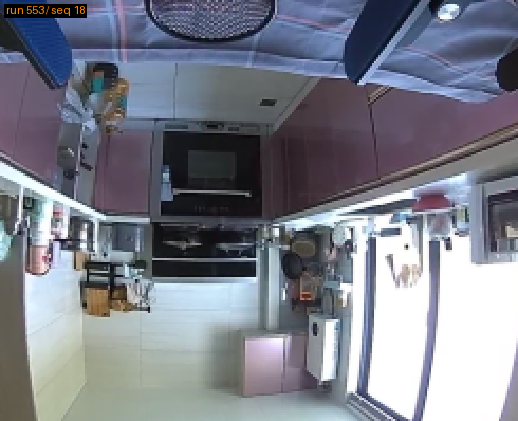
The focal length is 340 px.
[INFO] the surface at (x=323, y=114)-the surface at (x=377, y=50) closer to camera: The surface at (x=377, y=50).
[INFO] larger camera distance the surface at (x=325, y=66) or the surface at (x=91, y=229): The surface at (x=91, y=229).
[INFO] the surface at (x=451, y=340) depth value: 151 centimetres.
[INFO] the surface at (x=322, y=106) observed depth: 169 centimetres.
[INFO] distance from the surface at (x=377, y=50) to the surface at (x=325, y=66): 35 centimetres.
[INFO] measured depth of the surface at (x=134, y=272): 262 centimetres.
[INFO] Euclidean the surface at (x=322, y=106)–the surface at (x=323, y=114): 5 centimetres.
